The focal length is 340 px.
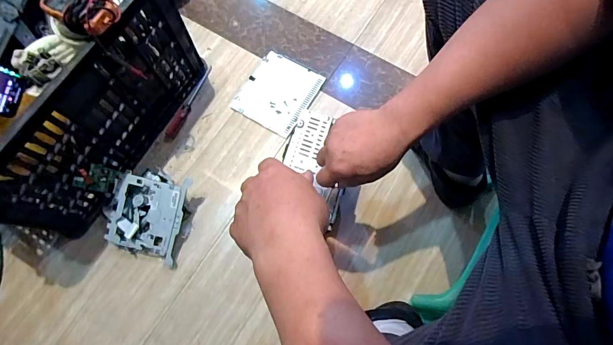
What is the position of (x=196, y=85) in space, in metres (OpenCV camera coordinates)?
(-0.259, -0.206, 0.808)

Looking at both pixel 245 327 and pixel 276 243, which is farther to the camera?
pixel 245 327

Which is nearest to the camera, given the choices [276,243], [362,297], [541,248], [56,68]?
[276,243]

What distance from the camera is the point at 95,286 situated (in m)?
0.696

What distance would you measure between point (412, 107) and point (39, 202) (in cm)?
62.5

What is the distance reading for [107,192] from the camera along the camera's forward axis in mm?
678

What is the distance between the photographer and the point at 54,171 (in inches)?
22.88

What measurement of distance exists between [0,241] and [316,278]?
2.705 ft

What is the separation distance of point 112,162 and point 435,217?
0.688m

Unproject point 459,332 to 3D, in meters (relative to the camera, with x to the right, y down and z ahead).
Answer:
(0.136, 0.142, 0.302)

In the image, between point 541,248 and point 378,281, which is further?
point 378,281

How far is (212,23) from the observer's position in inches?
34.06

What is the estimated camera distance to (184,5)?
2.898 ft

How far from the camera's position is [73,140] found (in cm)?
58.5

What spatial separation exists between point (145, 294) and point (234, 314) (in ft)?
0.607

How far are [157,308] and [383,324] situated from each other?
440mm

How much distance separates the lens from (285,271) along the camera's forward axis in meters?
0.233

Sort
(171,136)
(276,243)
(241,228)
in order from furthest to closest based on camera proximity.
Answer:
(171,136) → (241,228) → (276,243)

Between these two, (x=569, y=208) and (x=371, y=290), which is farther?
(x=371, y=290)

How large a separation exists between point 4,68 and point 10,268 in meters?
0.428

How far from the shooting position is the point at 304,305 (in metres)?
0.217

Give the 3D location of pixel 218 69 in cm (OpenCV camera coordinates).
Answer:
(-21.5, -25.1, 83.6)

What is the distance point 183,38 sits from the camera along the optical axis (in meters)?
0.705
